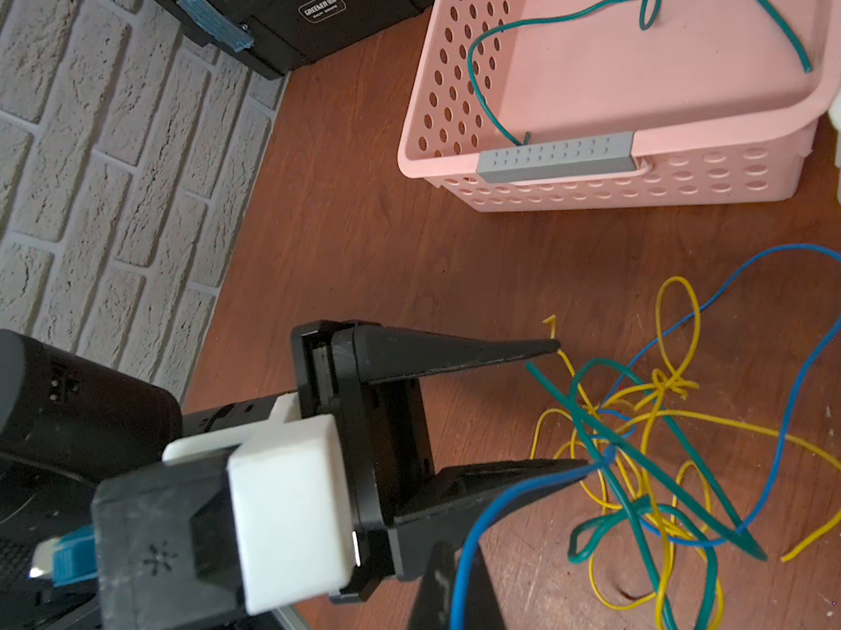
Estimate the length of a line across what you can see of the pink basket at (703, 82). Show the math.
Physical span ≈ 21.0 cm
Edge pixels: (415, 81), (840, 81)
Apparent span = 840 - 415 = 425 px
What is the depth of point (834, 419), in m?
0.19
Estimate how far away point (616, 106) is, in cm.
27.5
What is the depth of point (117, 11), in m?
0.49
